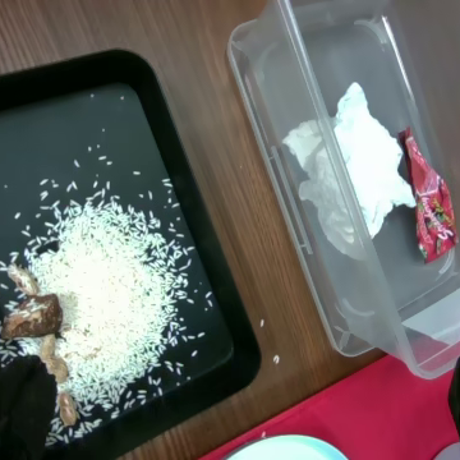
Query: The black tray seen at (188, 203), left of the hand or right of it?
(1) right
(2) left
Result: 2
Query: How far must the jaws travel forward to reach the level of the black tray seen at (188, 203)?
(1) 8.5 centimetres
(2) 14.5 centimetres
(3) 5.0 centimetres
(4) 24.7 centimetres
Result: 4
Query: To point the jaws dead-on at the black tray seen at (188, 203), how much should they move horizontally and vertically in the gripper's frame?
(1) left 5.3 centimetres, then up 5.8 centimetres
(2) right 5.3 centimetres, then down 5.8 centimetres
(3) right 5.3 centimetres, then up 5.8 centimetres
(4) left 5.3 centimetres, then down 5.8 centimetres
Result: 4
